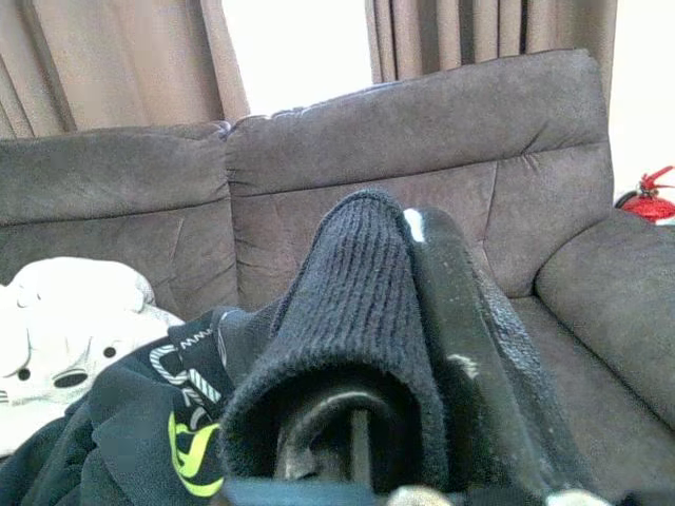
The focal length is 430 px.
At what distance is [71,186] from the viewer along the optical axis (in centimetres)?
97.9

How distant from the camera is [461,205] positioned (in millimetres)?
915

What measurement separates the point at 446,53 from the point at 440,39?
3.8 centimetres

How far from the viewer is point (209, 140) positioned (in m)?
1.015

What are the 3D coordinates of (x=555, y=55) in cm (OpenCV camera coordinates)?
(47.3, -41.4, 92.8)

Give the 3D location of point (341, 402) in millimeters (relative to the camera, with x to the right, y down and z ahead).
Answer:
(1, 26, 70)

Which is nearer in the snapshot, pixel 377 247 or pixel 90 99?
pixel 377 247

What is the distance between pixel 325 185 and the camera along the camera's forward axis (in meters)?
0.956

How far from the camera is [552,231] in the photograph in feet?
2.962

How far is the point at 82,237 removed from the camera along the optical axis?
3.204ft

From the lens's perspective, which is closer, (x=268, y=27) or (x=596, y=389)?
(x=596, y=389)

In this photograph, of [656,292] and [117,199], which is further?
[117,199]

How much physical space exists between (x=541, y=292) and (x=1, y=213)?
122.7 centimetres

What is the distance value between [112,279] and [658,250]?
996mm

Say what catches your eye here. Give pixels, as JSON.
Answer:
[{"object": "black ribbed knit cloth", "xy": [344, 317]}]

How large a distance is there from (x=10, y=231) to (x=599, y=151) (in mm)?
1348

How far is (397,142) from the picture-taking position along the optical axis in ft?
3.054

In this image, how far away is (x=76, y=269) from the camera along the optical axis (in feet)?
2.650
